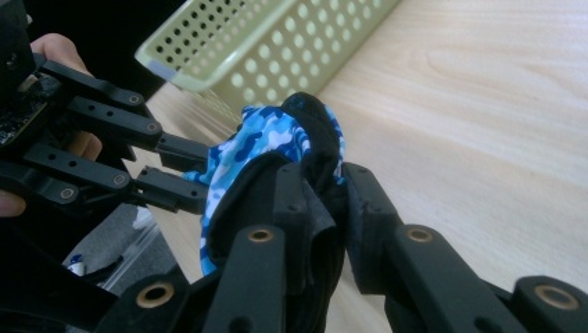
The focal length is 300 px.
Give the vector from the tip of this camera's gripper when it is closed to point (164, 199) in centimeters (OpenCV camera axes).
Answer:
(-7.5, 1.0, 4.2)

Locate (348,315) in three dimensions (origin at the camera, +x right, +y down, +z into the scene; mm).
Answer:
(30, 82, 164)

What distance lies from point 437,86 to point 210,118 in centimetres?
24.2

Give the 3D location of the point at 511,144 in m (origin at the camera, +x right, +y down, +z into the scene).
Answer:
(0.124, -0.012, 0.171)

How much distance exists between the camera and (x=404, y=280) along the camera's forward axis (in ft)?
0.203

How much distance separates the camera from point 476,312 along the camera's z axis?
48mm

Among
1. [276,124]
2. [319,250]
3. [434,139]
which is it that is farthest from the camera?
[434,139]

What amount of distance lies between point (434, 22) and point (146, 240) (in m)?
1.374

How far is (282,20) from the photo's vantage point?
221 mm

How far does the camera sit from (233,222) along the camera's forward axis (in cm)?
11.3

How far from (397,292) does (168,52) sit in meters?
0.387

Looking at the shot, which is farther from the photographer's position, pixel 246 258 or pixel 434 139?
pixel 434 139

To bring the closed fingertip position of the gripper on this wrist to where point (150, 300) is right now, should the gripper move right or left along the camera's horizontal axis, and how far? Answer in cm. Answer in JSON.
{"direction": "left", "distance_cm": 3.5}

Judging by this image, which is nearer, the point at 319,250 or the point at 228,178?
the point at 319,250

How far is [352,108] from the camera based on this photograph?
0.247 meters

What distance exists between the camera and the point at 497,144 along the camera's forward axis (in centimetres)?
17.4

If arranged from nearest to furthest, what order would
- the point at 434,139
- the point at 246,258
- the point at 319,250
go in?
the point at 246,258 → the point at 319,250 → the point at 434,139

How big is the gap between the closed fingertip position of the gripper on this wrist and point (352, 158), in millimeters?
114

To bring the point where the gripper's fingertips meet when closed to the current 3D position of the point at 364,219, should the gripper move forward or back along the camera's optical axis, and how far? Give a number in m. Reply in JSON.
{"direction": "back", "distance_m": 0.038}

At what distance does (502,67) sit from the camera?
20.0cm

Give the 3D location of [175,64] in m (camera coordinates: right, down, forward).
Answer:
(-0.148, -0.128, 0.378)

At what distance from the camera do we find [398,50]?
258mm

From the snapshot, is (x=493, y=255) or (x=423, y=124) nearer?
(x=493, y=255)

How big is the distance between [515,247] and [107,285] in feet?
4.987

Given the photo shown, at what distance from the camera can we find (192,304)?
0.059m

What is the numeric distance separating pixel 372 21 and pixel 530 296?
27.8cm

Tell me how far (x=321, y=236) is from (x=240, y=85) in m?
0.168
